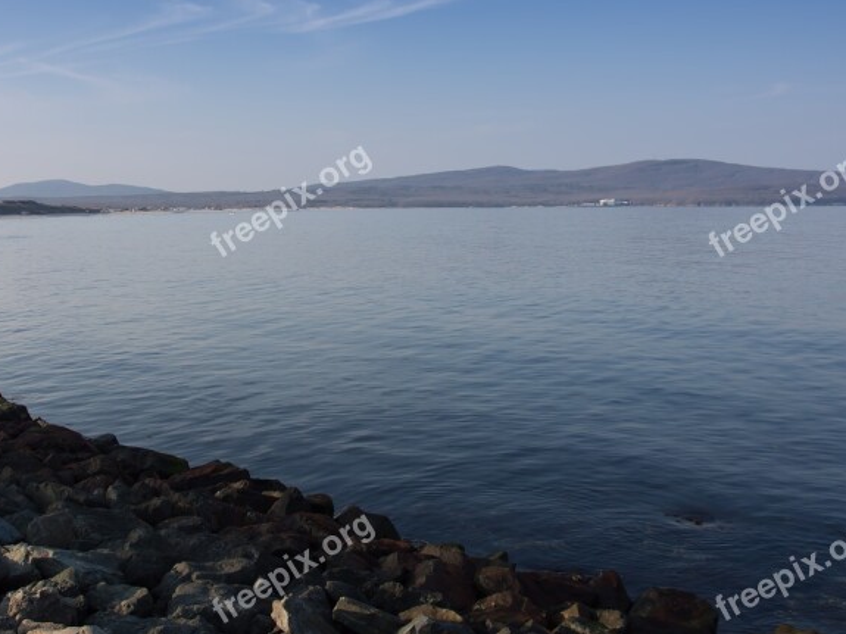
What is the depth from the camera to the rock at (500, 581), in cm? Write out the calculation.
Edges: (475, 580), (517, 580)
Actual size across the line of sight ≈ 35.6 cm
Apparent size = 517 − 475 = 42 px
Focal length ≈ 830 px
Depth = focal length × actual size / apparent size = 830 × 35.6 / 42 = 703.5 cm
